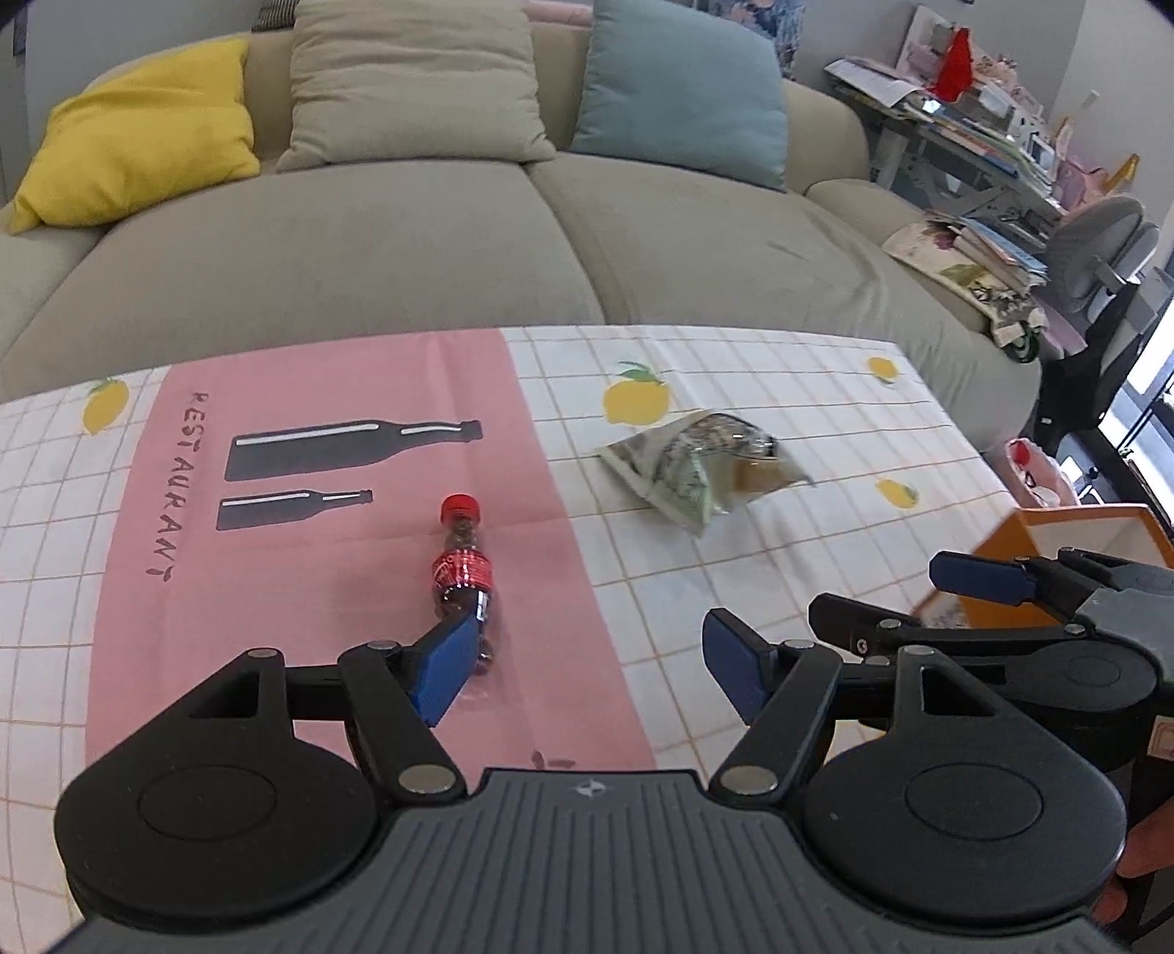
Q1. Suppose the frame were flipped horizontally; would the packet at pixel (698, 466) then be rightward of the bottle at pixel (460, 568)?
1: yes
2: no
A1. 2

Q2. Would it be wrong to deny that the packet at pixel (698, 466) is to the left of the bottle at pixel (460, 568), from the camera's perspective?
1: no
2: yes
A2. 1

